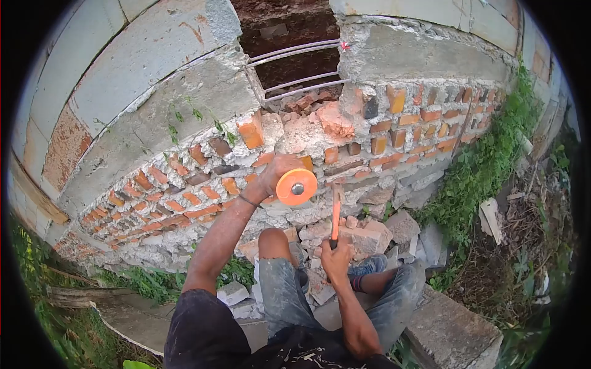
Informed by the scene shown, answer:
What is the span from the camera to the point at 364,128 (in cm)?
49.3

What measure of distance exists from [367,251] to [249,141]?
2.597 feet

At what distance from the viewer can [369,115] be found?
462 mm

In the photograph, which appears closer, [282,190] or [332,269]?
[282,190]

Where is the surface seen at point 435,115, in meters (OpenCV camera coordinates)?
(0.477, -0.259, 0.492)

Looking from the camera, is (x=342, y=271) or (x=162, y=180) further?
(x=162, y=180)

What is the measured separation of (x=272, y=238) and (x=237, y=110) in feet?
1.174

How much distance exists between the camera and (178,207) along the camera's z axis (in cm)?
61.3

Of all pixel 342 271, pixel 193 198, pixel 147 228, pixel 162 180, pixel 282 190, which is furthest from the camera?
pixel 147 228

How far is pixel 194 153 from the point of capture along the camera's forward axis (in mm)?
450

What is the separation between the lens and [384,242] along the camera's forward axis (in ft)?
3.385

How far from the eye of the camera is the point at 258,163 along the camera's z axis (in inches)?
20.62

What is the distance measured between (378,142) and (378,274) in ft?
1.481

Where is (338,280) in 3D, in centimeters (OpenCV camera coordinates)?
(9.5, 21.5, 40.3)

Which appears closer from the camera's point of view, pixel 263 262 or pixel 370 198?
pixel 263 262

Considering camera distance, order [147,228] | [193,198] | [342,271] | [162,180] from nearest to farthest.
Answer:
1. [342,271]
2. [162,180]
3. [193,198]
4. [147,228]

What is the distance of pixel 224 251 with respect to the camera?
0.354 m

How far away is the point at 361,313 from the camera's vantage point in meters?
0.372

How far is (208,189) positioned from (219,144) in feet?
0.646

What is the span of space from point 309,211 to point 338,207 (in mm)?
466

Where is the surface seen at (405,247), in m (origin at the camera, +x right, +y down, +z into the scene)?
(0.791, 0.425, 1.191)

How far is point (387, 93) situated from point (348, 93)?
0.371ft

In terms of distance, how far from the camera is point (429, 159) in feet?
2.524
